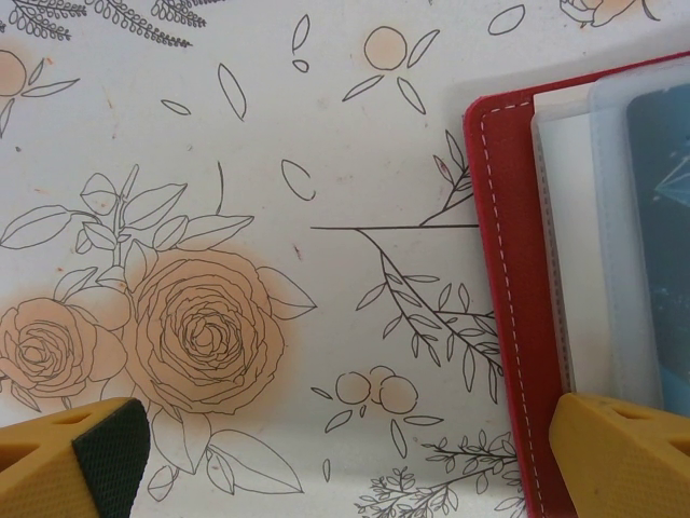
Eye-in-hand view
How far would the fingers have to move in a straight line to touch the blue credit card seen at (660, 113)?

Around 87 millimeters.

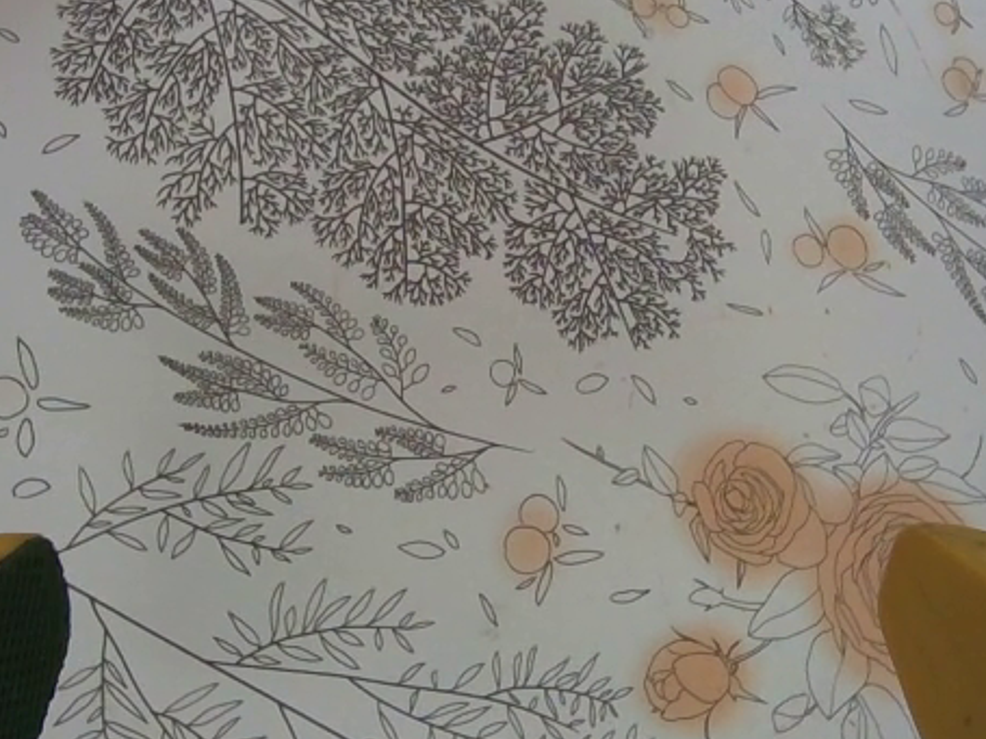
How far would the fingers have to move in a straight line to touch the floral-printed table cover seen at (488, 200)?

Around 109 millimeters.

